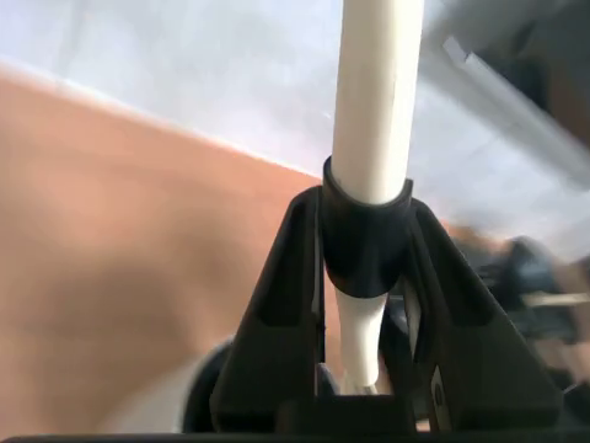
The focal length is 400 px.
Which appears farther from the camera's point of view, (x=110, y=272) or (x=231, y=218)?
(x=231, y=218)

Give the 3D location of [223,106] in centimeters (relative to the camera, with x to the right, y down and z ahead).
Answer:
(-11.5, -18.6, 65.6)

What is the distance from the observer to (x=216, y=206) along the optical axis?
2.030ft

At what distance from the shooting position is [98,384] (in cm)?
39.6

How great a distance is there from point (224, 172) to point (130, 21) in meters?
0.247

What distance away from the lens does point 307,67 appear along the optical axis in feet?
2.027

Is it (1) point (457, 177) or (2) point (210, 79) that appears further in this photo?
(1) point (457, 177)

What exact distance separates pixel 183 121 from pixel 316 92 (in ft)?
0.730

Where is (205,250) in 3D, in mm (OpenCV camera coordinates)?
(-121, 40, 559)

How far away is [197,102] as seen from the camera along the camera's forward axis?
0.641 m

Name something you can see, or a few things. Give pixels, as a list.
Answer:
- round white handle (375,85)

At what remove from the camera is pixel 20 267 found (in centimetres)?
41.4

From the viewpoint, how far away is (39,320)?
0.399 meters

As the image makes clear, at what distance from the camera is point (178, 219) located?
0.561m

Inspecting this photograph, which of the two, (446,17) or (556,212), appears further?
(556,212)

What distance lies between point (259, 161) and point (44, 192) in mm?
357

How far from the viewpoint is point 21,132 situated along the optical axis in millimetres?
497

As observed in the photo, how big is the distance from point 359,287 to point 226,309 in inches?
17.66
